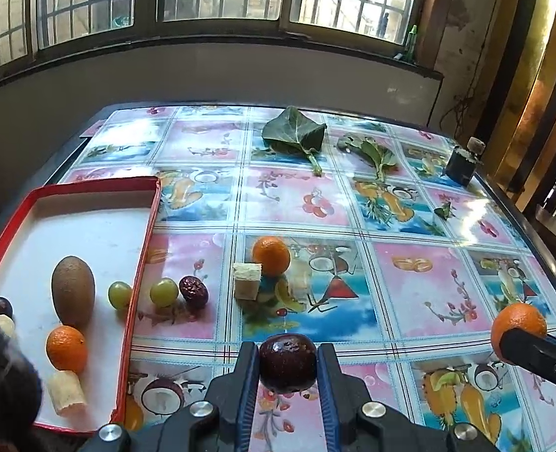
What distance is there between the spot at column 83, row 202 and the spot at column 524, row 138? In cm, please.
154.3
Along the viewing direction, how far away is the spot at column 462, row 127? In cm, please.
130.6
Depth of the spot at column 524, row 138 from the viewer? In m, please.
1.002
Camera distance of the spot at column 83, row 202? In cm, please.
33.0
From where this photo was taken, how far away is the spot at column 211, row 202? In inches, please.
14.1
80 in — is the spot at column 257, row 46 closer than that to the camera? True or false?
True
